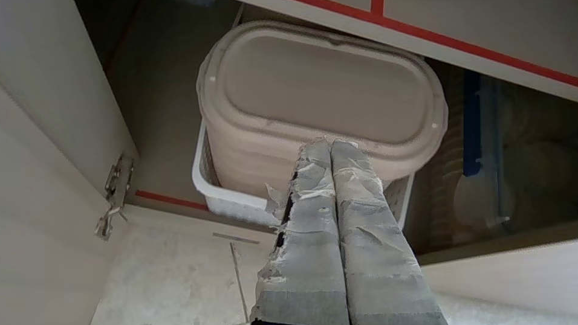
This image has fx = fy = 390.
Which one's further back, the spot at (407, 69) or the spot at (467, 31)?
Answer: spot at (407, 69)
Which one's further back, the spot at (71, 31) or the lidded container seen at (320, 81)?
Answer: lidded container seen at (320, 81)
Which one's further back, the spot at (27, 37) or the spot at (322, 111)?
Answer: spot at (322, 111)
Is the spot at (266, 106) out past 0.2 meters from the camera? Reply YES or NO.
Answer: YES
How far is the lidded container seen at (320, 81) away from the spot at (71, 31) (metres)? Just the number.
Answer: 0.206
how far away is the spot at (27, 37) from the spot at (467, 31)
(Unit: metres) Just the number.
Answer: 0.299
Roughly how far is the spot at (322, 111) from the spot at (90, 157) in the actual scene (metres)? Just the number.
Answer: 0.239
